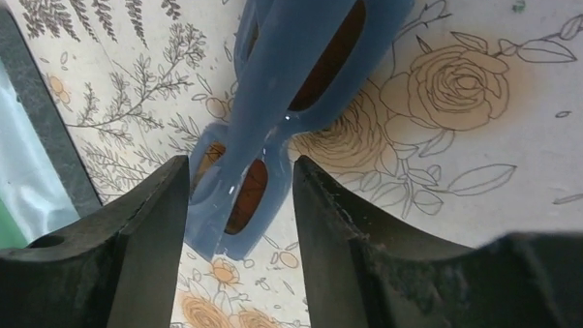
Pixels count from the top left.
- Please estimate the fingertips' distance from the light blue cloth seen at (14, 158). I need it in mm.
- Distance is 162 mm.
